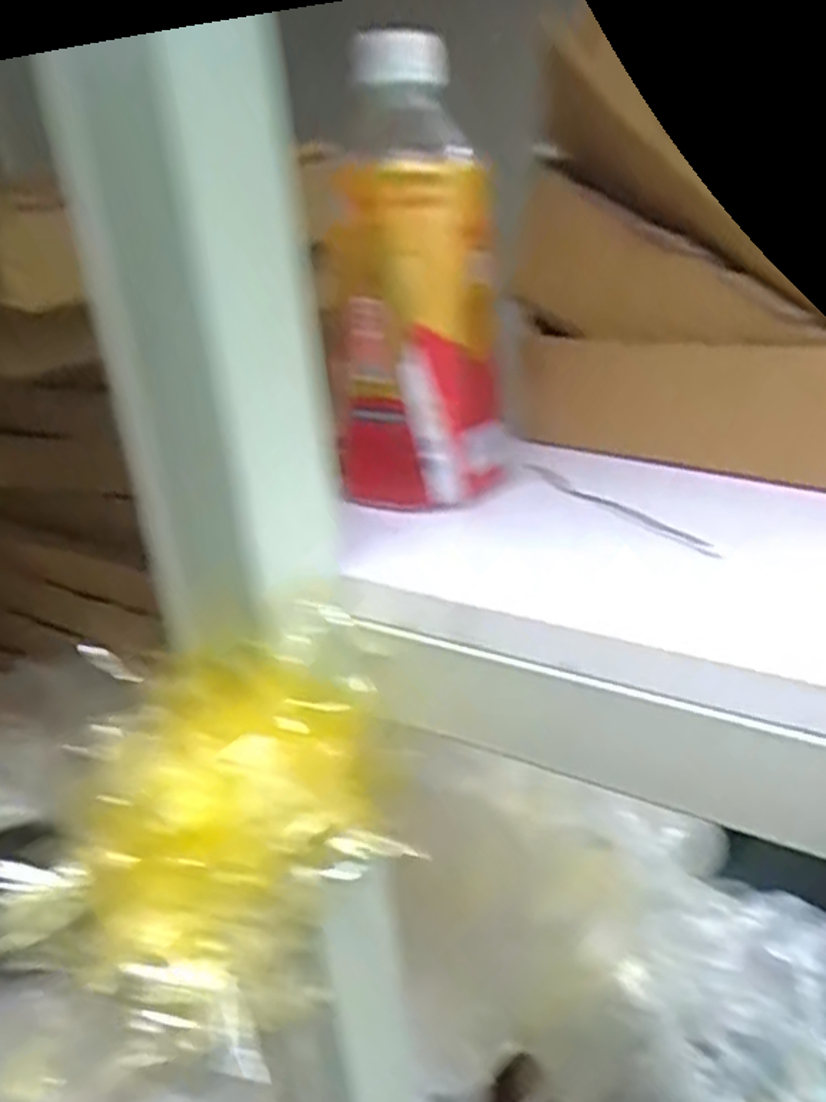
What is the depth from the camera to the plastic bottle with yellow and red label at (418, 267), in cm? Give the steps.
Opposite edges: (393, 25), (424, 511)
Actual size across the view ≈ 20.5 cm
Apparent size = √((424 − 393)² + (511 − 25)²) = 487 px
Focal length ≈ 880 px
Distance = focal length × actual size ÷ apparent size = 880 × 20.5 ÷ 487 = 37.0 cm
